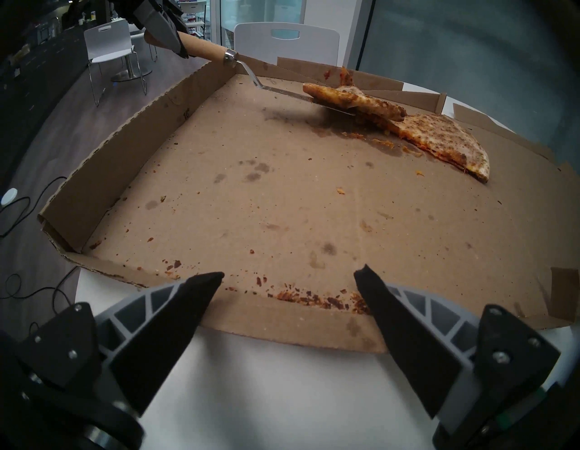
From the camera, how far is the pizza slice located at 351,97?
257 millimetres

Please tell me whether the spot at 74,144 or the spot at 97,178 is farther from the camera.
the spot at 74,144

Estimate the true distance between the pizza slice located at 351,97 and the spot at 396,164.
99 millimetres

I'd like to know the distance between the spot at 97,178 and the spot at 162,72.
3713 millimetres

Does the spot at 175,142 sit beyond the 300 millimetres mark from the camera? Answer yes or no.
no

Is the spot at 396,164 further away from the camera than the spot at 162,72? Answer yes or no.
no

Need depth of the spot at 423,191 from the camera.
223 millimetres

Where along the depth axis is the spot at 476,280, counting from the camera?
156 millimetres

